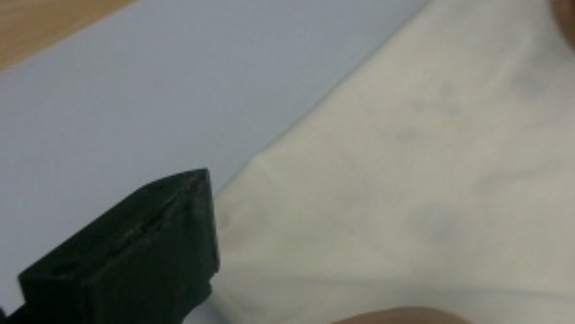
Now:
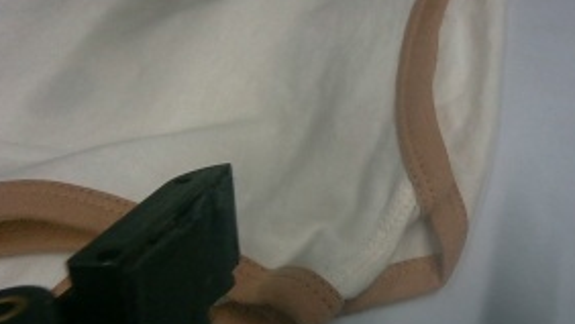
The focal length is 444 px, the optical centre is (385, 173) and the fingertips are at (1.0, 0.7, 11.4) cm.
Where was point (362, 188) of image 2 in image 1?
out of view
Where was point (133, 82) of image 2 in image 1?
[483, 232]
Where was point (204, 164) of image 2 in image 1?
out of view
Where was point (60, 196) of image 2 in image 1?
out of view
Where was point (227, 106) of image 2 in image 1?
[560, 280]
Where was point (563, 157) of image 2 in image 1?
out of view
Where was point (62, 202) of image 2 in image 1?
out of view
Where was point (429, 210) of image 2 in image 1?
out of view
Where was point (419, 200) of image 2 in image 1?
out of view
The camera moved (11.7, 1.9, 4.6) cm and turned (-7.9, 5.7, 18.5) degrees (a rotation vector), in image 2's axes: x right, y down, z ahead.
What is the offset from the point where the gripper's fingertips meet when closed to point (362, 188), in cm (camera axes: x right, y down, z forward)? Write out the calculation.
In image 1: out of view, so can't triangulate
Depth ≈ 13.7 cm
Right of the camera = (x − centre x) × depth ÷ focal length = (362 − 385) × 13.7 ÷ 444 = -0.7 cm
Down from the camera = (y − centre y) × depth ÷ focal length = (188 − 173) × 13.7 ÷ 444 = 0.5 cm
Offset = (right, down, depth) − fingertips = (-0.7, 0.5, 13.7) − (1.0, 0.7, 11.4) = (-1.7, -0.2, 2.3) cm
If I closed now, would that point be between the fingertips? no
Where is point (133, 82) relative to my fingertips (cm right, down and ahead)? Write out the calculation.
In image 1: (483, 232)
Lens distortion: small
With the camera's turn undone = (483, 232) rotated by (7.9, -5.7, -18.5) degrees = (441, 145)
Disparity in x = 441 − 133 = 308 px
Pixels from centre = 441 − 385 = 56 px
Depth = (focal length × move right − pixels from centre × move ahead) ÷ disparity = (444 × 11.7 − 56 × 4.6) ÷ 308 = (5194.8 − 257.6) ÷ 308 = 4937.2 ÷ 308 = 16.0 cm
Right of the camera = (x − centre x) × depth ÷ focal length = (133 − 385) × 16.0 ÷ 444 = -9.1 cm
Down from the camera = (y − centre y) × depth ÷ focal length = (82 − 173) × 16.0 ÷ 444 = -3.3 cm
Offset = (right, down, depth) − fingertips = (-9.1, -3.3, 16.0) − (1.0, 0.7, 11.4) = (-10.1, -4.0, 4.6) cm
If I closed now, would that point be between the fingertips? no
